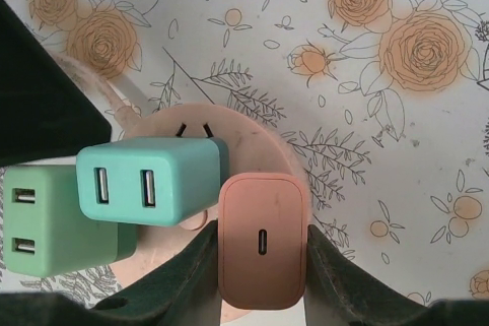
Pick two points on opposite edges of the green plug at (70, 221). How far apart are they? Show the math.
Actual span ≈ 3.8 cm
Edges: (70, 165), (70, 271)
Span in pixels = 271 - 165 = 106 px
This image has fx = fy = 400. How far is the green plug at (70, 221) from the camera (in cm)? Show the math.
Depth = focal length × actual span / span in pixels = 400 × 3.8 / 106 = 14.3 cm
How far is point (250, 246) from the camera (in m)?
0.121
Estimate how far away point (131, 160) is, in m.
0.128
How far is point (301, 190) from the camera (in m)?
0.122
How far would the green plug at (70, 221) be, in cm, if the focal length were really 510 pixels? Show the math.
Depth = focal length × actual span / span in pixels = 510 × 3.8 / 106 = 18.3 cm
